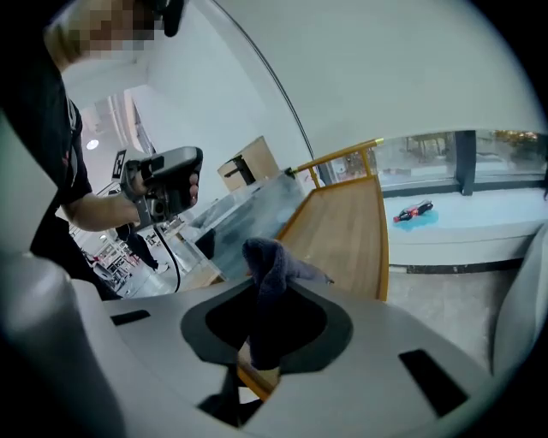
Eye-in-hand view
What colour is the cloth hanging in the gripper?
Dark bluish purple

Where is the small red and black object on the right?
It is on the white ledge below the windows.

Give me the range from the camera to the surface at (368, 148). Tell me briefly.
Relative to the camera, the surface at (368, 148) sits at a depth of 371 mm.

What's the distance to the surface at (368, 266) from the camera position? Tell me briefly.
In this image, the depth of the surface at (368, 266) is roughly 189 mm.

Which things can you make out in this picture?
A person, a handheld device, a cloth, a wooden surface with rails, a cardboard box, windows

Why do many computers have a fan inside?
The fan moves air over the hot parts to keep them from overheating.

